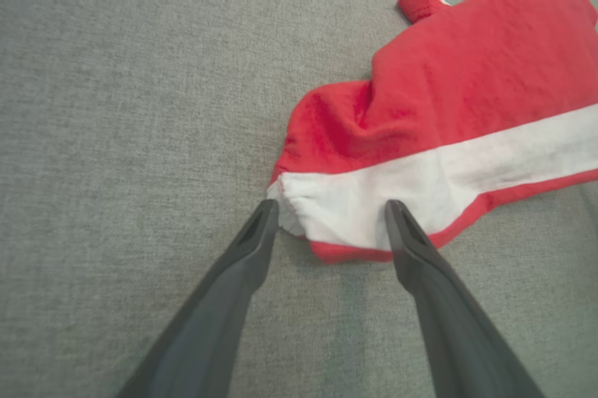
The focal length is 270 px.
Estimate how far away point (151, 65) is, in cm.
11.6
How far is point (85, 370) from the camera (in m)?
0.08
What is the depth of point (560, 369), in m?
0.15
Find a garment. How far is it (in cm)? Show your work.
Position in the image: (477, 126)
Edge pixels: (403, 31), (476, 219)
Apparent span = sqrt((476 - 403)^2 + (219 - 31)^2) = 202 px
Real span ≈ 9.8 cm
Distance from the camera = focal length * real span / apparent span = 270 * 9.8 / 202 = 13.1 cm
